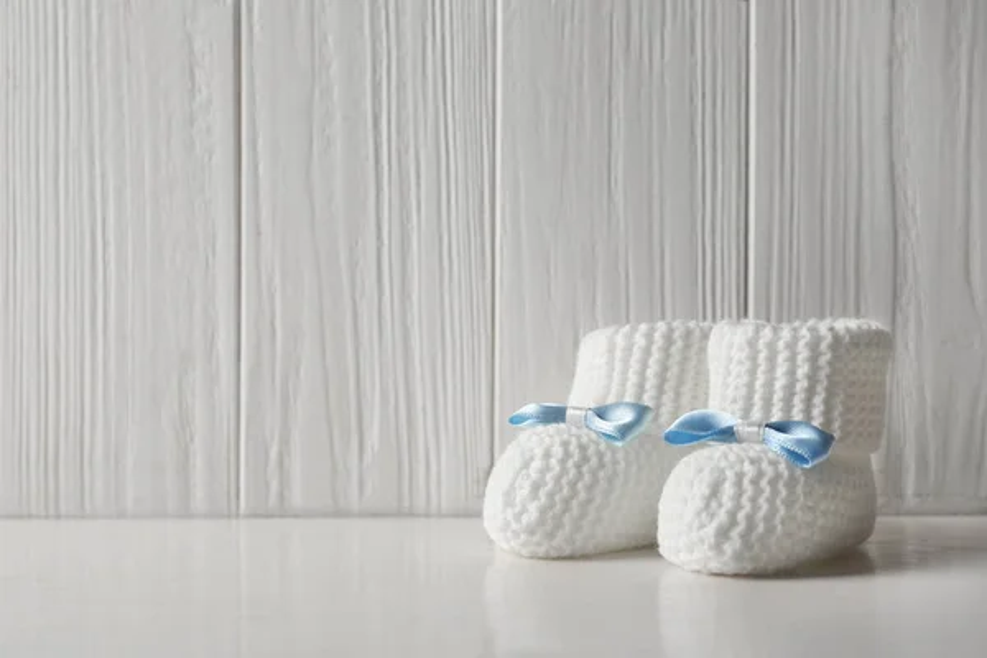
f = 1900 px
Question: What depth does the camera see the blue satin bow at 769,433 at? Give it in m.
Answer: About 0.616 m

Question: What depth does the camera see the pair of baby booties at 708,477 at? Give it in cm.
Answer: About 59.6 cm

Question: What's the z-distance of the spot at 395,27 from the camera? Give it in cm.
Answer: About 75.3 cm

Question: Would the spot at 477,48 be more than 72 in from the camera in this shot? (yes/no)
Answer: No

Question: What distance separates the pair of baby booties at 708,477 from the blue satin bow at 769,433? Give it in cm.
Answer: About 3.3 cm

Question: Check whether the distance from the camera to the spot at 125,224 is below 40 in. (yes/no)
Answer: Yes

